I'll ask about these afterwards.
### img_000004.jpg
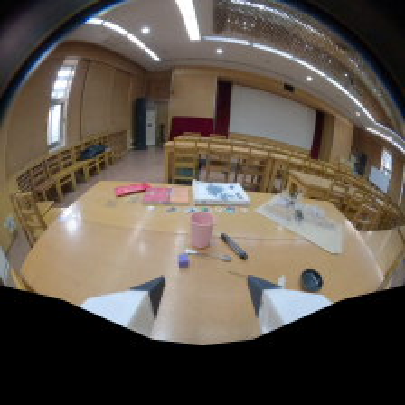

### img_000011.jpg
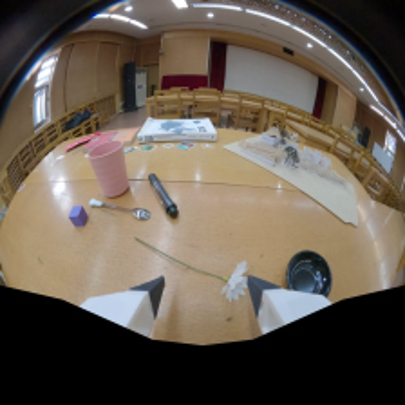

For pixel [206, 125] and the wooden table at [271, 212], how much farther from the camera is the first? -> 10.9 inches
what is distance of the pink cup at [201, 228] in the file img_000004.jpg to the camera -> 18.5 inches
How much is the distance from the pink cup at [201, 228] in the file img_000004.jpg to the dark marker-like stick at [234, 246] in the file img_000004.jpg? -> 5.3 inches
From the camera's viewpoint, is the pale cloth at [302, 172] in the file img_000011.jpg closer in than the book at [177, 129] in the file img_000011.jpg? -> Yep
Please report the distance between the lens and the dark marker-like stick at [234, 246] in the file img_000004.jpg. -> 20.1 inches
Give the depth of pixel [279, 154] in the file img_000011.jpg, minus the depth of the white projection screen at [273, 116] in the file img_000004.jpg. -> -191.3 inches
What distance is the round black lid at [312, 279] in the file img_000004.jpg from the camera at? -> 14.8 inches
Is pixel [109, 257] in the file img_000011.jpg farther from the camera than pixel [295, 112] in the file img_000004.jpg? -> Nope
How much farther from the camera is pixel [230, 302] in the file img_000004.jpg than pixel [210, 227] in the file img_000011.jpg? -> 3.1 inches
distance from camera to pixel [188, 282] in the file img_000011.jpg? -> 7.6 inches
